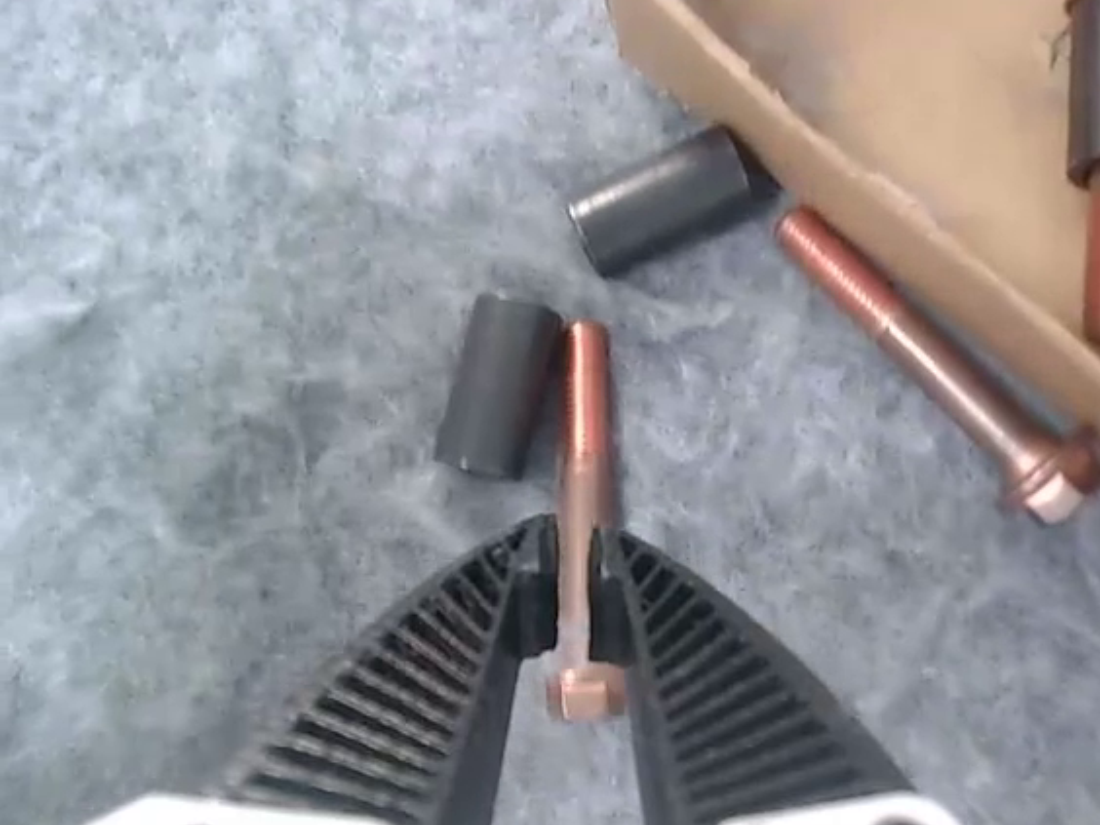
* **the black sleeve size along longest axis:** 1.4 in
* **the copper bolt @ (584, 426) ↔ the loose bolt @ (935, 369) distance:** 2.7 in
* **breadth of the black sleeve:** 0.8 in
* **true distance the black sleeve @ (498, 385) to the cardboard box @ (880, 190):** 3.2 in
* **the cardboard box-the copper bolt @ (584, 426) closer to camera:** the cardboard box
